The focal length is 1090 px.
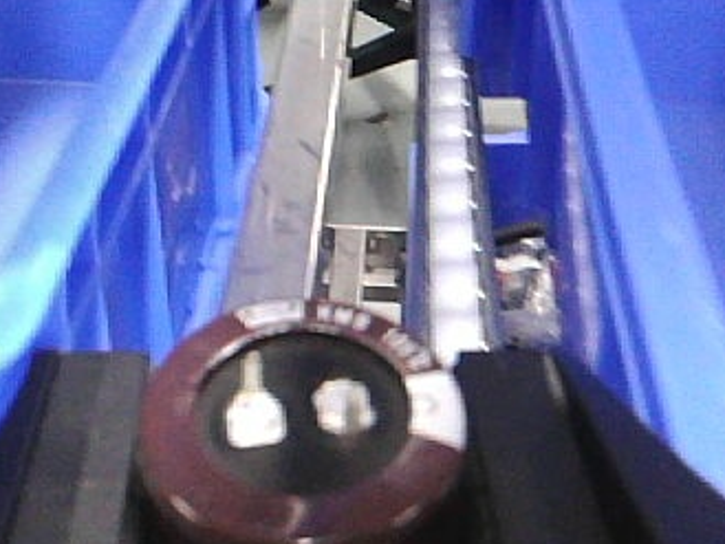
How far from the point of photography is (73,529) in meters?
0.088

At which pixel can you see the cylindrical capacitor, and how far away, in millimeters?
(305, 441), 98 millimeters

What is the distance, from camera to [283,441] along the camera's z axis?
98mm

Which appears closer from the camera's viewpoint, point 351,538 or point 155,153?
point 351,538

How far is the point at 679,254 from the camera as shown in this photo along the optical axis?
245 millimetres

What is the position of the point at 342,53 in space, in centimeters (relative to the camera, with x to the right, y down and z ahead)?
(-1.1, -12.8, 64.4)

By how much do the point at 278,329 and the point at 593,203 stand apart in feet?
0.574

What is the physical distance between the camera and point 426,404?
0.102 m

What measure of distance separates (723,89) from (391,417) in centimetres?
57.6

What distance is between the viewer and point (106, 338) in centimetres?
30.8

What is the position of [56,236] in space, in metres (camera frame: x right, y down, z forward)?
(-0.070, -0.008, 0.252)

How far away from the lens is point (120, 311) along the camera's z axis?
0.329m

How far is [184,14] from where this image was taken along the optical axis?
0.378m

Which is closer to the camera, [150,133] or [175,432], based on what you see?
[175,432]

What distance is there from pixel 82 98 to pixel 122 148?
353 millimetres

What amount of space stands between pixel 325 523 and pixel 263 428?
0.037 feet

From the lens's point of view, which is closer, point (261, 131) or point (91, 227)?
point (91, 227)

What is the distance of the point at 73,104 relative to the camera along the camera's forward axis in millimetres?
624
